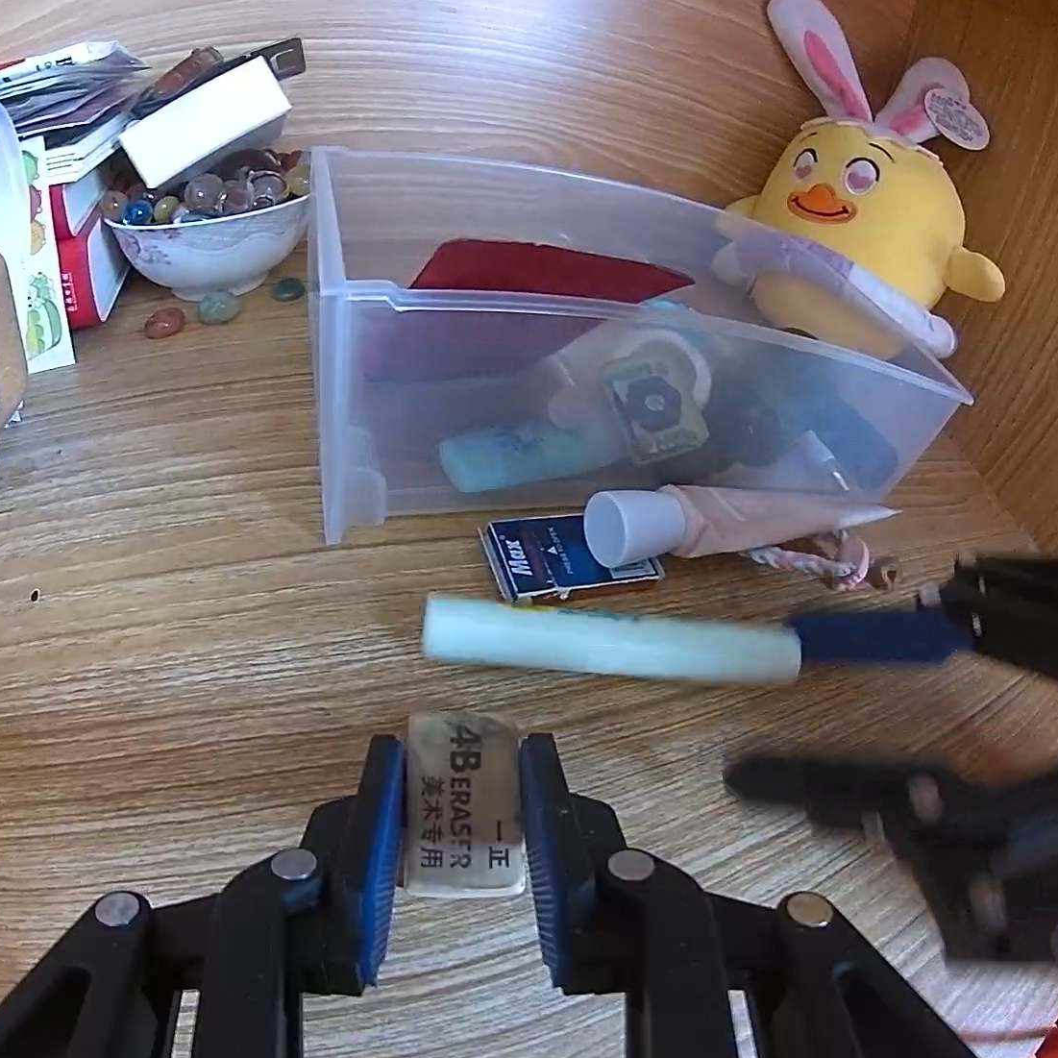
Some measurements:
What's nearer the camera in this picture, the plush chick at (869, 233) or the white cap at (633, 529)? white cap
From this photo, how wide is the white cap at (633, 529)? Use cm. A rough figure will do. 2
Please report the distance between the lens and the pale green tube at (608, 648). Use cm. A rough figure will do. 14
